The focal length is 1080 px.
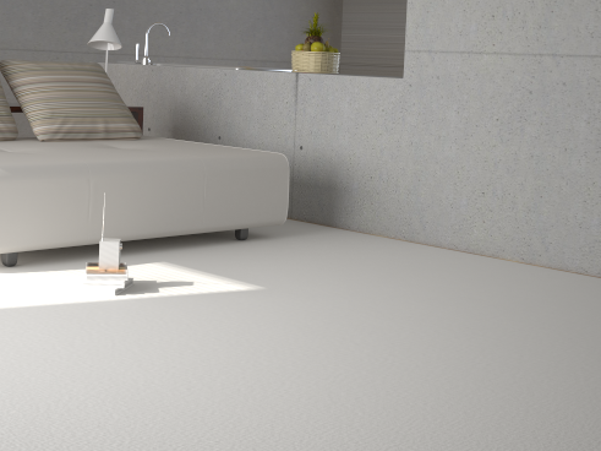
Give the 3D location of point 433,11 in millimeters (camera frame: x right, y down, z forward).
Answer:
(815, -1302, 6516)

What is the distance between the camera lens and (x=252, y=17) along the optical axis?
11540mm

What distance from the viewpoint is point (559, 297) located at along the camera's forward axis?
531 centimetres

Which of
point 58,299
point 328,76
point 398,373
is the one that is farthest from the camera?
point 328,76

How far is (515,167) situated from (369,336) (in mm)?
2197

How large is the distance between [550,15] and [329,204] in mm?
2042

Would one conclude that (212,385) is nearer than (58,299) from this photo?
Yes

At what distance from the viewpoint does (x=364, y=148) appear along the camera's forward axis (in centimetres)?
700

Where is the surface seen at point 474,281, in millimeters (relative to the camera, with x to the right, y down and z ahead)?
(895, 283, 5610)

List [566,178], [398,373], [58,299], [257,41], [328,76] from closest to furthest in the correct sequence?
[398,373] < [58,299] < [566,178] < [328,76] < [257,41]

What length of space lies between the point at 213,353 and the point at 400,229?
300 centimetres

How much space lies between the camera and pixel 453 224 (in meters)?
6.54

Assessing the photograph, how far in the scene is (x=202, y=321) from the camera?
4500mm

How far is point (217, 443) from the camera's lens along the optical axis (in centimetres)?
311

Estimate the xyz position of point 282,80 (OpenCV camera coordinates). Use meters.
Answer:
(-0.13, -1.01, 7.49)

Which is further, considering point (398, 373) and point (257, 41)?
point (257, 41)

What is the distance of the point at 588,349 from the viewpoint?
4323mm

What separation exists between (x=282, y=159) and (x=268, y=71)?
3.98ft

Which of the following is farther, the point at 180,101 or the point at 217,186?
the point at 180,101

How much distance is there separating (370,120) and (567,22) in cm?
154

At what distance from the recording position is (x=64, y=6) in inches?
389

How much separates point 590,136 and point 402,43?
6298 millimetres

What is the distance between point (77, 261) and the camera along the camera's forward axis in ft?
18.6
